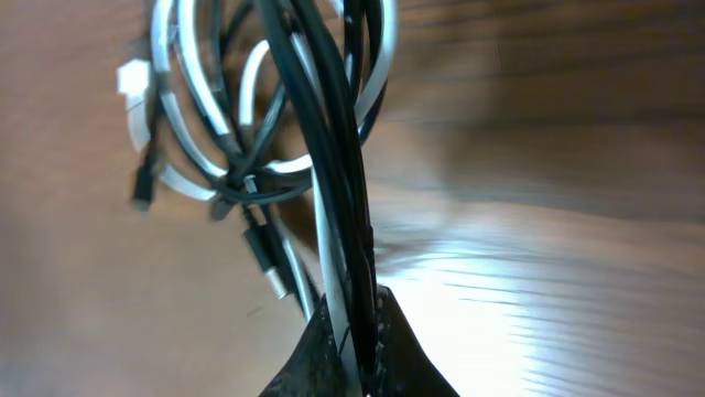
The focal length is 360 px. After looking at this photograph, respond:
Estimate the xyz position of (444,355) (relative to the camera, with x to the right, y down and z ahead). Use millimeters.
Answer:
(40, 67, 150)

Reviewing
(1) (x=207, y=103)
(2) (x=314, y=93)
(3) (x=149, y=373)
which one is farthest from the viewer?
(3) (x=149, y=373)

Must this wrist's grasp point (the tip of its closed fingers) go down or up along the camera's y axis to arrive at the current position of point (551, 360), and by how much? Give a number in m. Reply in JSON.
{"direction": "down", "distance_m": 0.026}

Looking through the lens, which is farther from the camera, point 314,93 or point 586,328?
point 586,328

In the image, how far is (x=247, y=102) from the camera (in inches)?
6.34

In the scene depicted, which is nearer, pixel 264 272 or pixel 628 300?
pixel 628 300

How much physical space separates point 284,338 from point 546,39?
174 mm

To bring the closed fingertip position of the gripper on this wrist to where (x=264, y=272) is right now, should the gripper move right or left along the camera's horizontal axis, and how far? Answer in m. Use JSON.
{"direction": "left", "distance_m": 0.041}

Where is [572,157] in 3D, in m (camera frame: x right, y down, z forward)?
(0.072, -0.013, 0.115)

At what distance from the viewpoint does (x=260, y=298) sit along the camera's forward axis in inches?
7.44

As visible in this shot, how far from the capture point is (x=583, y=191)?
116mm

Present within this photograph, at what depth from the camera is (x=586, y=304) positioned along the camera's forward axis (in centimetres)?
12.3

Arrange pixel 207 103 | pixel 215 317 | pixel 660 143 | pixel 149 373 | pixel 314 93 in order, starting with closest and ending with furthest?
pixel 314 93
pixel 660 143
pixel 207 103
pixel 215 317
pixel 149 373

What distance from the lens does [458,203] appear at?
13.4 centimetres

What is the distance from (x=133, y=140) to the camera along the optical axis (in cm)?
20.5

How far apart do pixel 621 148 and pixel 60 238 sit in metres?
0.343

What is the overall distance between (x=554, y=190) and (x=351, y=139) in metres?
0.079

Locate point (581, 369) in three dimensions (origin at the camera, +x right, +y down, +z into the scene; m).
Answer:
(0.084, 0.063, 0.128)

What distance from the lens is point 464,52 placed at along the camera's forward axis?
0.401 ft

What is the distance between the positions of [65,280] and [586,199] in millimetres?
345

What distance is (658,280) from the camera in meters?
0.112

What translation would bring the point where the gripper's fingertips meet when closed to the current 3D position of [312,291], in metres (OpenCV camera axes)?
(-0.017, 0.010, 0.074)

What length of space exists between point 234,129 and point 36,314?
295 millimetres

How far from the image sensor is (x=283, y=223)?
0.566ft

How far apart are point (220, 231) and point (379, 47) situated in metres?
0.124

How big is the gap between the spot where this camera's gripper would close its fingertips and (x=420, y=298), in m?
0.063

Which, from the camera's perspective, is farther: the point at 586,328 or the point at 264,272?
the point at 264,272
